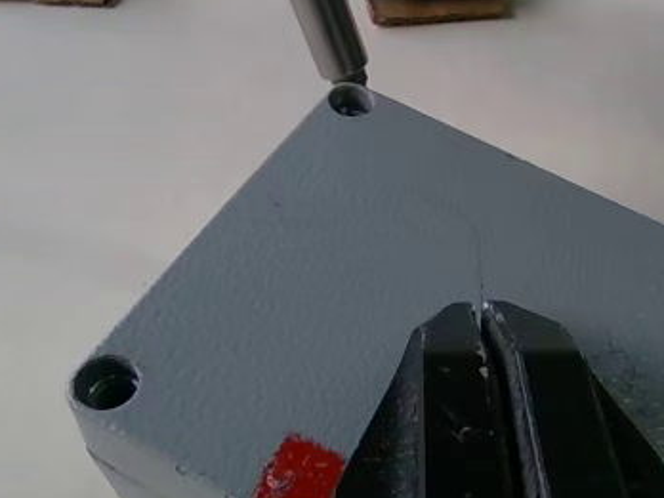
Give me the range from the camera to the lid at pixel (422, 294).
109 millimetres
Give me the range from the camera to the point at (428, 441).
67 millimetres
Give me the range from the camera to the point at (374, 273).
111 millimetres
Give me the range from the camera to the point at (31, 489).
147 millimetres
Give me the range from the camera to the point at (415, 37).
232 millimetres
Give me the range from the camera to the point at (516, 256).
113 millimetres
